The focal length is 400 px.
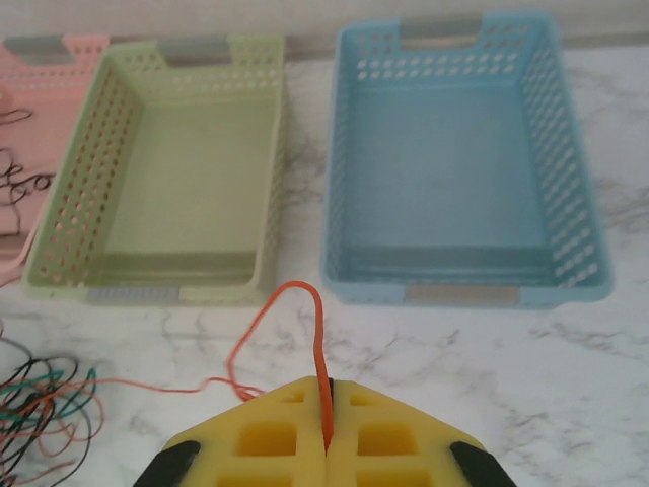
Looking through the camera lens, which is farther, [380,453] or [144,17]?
[144,17]

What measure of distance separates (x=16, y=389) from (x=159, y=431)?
0.150 metres

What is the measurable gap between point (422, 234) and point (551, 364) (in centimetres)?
15.8

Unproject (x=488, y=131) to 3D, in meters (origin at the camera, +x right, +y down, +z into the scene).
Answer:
(0.178, -0.125, 0.433)

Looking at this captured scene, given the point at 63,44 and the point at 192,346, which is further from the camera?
the point at 63,44

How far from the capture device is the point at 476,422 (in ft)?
1.073

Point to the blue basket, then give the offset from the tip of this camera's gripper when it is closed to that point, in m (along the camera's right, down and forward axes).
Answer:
(466, 294), offset (0.102, -0.001, 0.194)

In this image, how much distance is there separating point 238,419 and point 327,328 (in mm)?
306

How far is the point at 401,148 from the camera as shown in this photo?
0.438 meters

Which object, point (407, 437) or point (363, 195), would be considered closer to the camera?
point (407, 437)

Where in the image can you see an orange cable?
[316, 336]

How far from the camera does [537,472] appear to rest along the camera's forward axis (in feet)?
1.011

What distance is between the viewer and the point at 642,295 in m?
0.350

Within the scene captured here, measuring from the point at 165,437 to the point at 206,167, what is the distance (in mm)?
282

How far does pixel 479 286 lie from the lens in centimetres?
28.8

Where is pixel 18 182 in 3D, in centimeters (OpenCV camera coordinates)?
(-37.4, -7.9, 48.5)

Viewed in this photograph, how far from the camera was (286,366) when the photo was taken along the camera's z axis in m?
0.364

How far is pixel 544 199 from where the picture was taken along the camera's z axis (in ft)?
1.249

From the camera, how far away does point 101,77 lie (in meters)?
0.435
